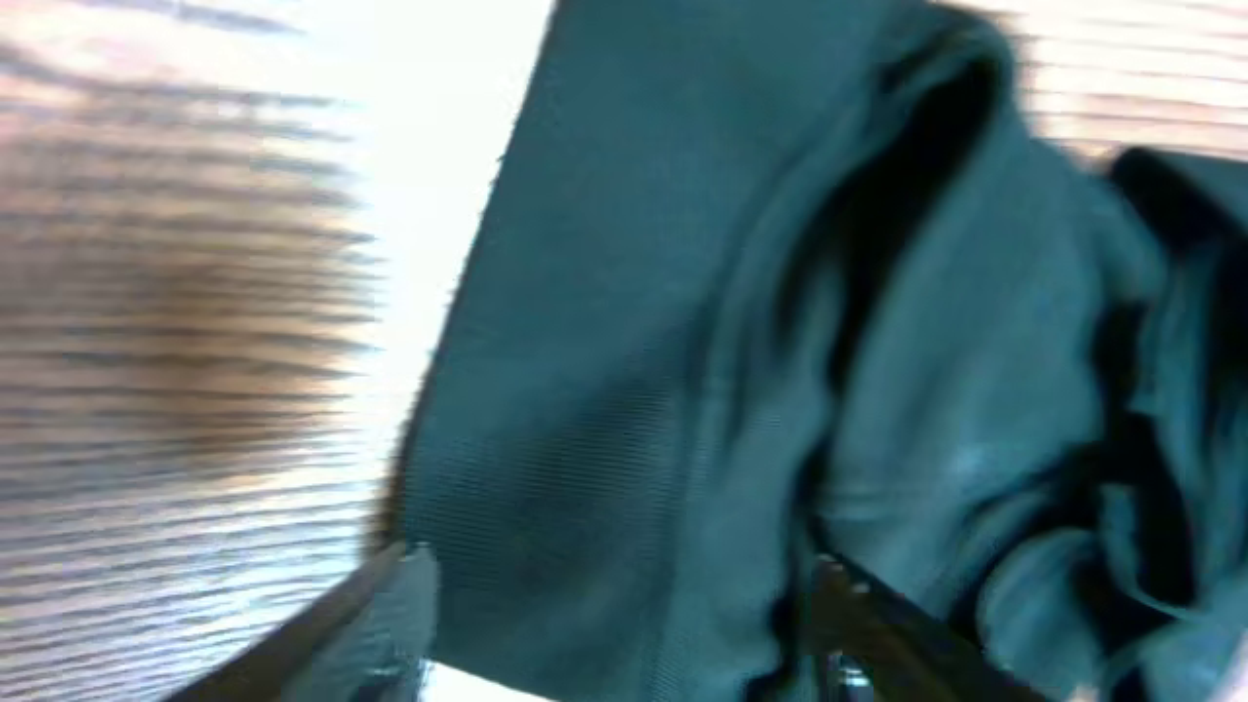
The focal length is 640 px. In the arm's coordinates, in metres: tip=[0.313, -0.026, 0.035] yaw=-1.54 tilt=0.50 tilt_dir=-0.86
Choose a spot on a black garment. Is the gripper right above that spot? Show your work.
Black garment: pixel (839, 332)
Going straight down, the gripper lands at: (545, 488)
Offset right in the image: about 0.063 m
Offset up in the image: about 0.032 m
Image right, in the arm's axes = (cos(yaw), sin(yaw)) = (cos(-1.54), sin(-1.54)) = (0.031, -1.000)
Image up, in the arm's axes = (-sin(yaw), cos(yaw)) = (1.000, 0.031)
Move = offset right * image right + offset up * image up = 0.063 * (0.031, -1.000) + 0.032 * (1.000, 0.031) = (0.034, -0.062) m
New position = tip + move = (0.313, -0.026) + (0.034, -0.062) = (0.347, -0.088) m
Length of the move = sqrt(0.034^2 + (-0.062)^2) = 0.071 m
Lined up (within 0.02 m)? 0.071 >= 0.02, so no
